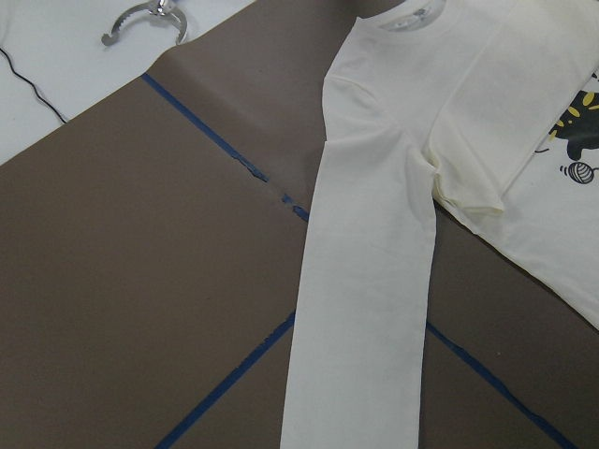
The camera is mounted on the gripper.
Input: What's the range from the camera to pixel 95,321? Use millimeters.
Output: Approximately 459 millimeters.
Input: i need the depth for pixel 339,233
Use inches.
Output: Approximately 19.7 inches.
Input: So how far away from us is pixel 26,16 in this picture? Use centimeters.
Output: Approximately 81.9 centimeters.
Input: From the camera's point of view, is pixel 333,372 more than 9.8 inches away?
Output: Yes.
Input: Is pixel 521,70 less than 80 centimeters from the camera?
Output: Yes.
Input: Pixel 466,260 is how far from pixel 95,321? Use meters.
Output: Approximately 0.406 meters.
